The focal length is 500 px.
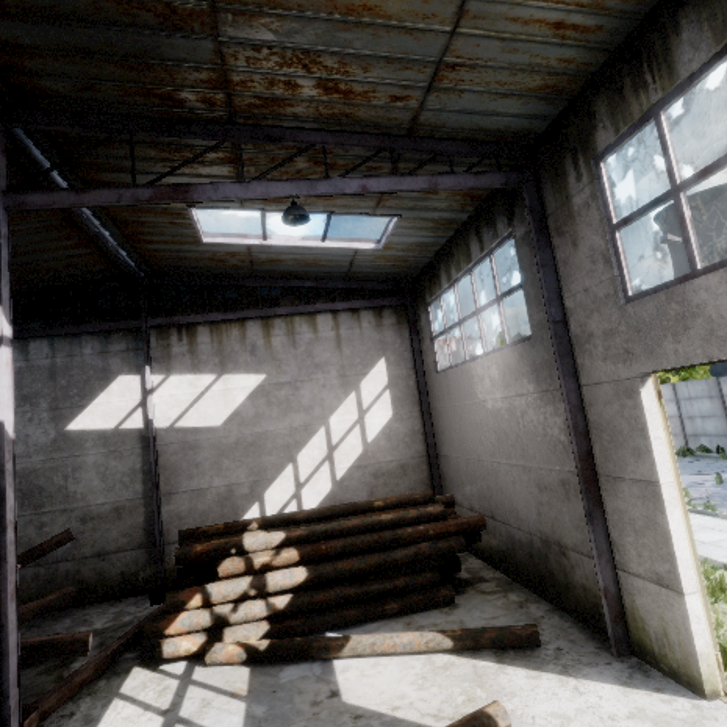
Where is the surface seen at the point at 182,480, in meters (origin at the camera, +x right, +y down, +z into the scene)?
(-5.04, 3.23, 14.03)

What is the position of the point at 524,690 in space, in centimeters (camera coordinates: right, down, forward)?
(213, 430, 680)

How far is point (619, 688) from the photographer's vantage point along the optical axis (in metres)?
6.55

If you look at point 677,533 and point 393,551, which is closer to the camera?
point 677,533

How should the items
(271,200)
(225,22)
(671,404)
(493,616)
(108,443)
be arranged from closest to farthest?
(225,22), (493,616), (271,200), (108,443), (671,404)

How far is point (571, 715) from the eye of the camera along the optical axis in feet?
20.2

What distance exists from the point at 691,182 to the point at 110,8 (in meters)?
6.62

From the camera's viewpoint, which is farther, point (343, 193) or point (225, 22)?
point (343, 193)

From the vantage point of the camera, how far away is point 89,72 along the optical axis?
6.26 metres

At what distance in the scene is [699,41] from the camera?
4.99 m

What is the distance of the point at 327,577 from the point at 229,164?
7851 millimetres

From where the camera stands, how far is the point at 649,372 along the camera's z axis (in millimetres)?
6530

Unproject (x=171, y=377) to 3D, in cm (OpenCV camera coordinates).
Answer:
(-551, 38, 1434)

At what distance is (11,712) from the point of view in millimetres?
5976

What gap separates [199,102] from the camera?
22.6 feet

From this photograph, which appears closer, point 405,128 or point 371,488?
point 405,128

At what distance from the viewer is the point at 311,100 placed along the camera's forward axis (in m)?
6.93

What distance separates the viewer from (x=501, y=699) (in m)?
6.66

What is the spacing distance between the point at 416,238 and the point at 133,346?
856 cm

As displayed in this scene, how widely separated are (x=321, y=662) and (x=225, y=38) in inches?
360

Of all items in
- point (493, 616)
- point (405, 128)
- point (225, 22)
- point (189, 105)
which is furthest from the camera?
point (493, 616)

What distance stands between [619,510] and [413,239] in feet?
25.0

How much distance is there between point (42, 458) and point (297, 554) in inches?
324
